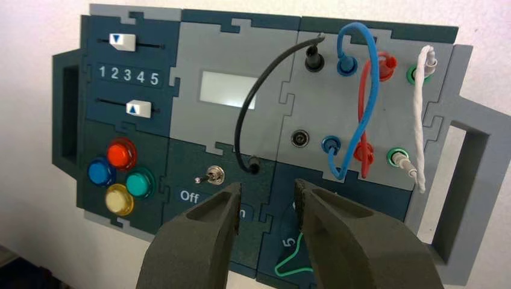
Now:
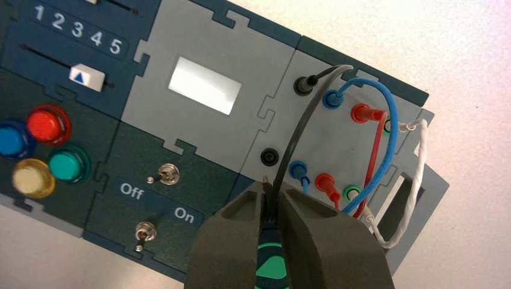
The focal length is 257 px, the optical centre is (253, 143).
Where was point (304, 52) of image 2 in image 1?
[306, 31]
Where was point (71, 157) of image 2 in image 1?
[140, 176]
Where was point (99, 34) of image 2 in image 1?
[141, 73]
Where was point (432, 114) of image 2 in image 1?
[471, 47]
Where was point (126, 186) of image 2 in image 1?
[185, 193]
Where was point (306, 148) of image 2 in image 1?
[334, 121]
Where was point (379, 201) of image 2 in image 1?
[433, 158]
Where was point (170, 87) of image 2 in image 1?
[201, 99]
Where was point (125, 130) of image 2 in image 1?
[173, 145]
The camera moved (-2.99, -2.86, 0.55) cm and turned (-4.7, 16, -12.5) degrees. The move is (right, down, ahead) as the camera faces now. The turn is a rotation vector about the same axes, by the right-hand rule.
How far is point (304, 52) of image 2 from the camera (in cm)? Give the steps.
Match in image 1: (306, 31)
Lens distortion: small
Without the rotation = (306, 31) rotated by (4.7, -16, 12.5) degrees = (260, 16)
Shift in x = 260 - 304 = -44 px
Pixels from centre = 260 - 253 = 7 px
Depth = (focal length * move right - pixels from centre * move ahead) / shift = (257 * (-2.99) - 7 * 0.55) / (-44) = (-768.43 - 3.85) / (-44) = -772.28 / (-44) = 17.6 cm
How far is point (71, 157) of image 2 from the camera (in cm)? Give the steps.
Match in image 1: (140, 176)
Lens distortion: small
Without the rotation = (140, 176) rotated by (4.7, -16, 12.5) degrees = (37, 120)
Shift in y = 120 - 157 = -37 px
Pixels from centre = 120 - 143 = -23 px
Depth = (focal length * move down - pixels from centre * move ahead) / shift = (257 * (-2.86) - (-23) * 0.55) / (-37) = (-735.02 - (-12.65)) / (-37) = -722.37 / (-37) = 19.5 cm
